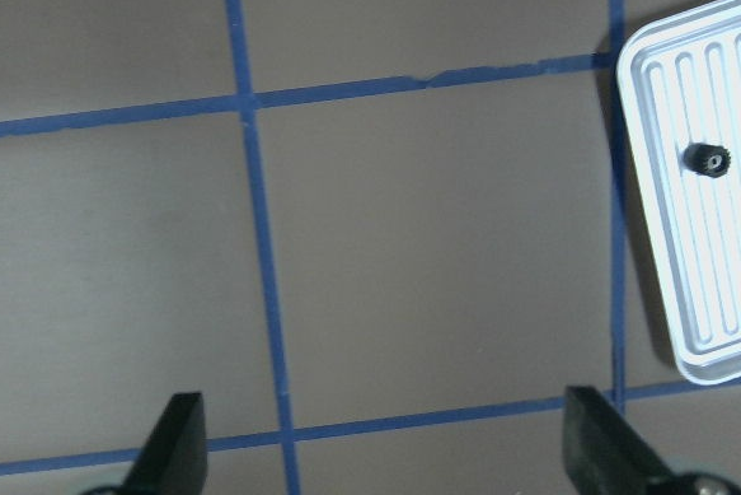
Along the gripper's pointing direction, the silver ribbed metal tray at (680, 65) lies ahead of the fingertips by 9.4 in.
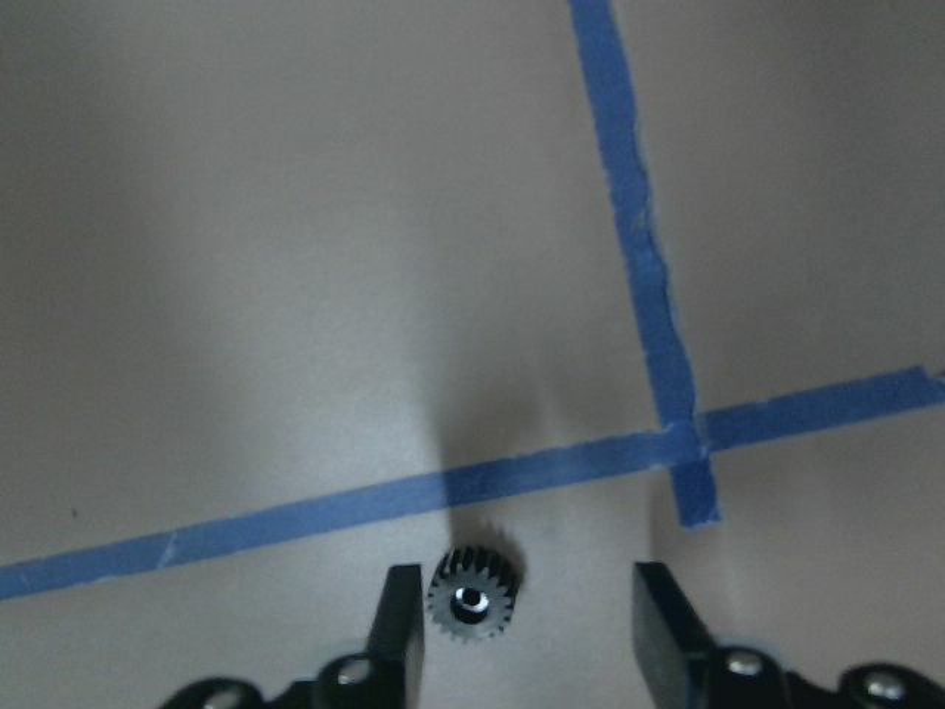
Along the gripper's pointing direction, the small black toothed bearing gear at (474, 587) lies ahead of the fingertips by 0.3 in.
